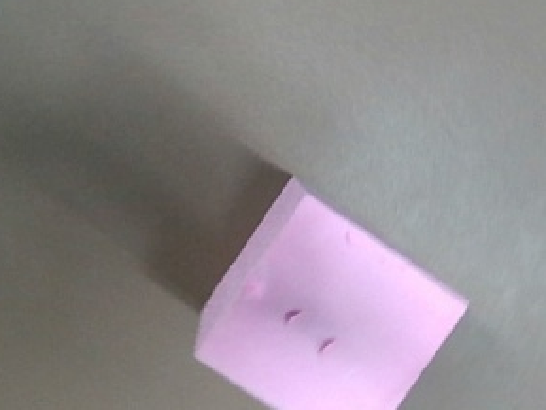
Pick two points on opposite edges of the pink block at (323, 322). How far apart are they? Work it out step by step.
Real span ≈ 5.9 cm
Opposite edges: (267, 403), (380, 242)
Apparent span = √((380 - 267)² + (403 - 242)²) = 197 px
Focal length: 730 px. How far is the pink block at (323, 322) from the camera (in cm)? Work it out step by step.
Depth = focal length · real span / apparent span = 730 · 5.9 / 197 = 21.9 cm
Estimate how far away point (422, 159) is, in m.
0.275
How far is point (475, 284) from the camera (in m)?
0.281
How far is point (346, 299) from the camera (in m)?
0.219
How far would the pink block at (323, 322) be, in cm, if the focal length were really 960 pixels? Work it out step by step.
Depth = focal length · real span / apparent span = 960 · 5.9 / 197 = 28.8 cm
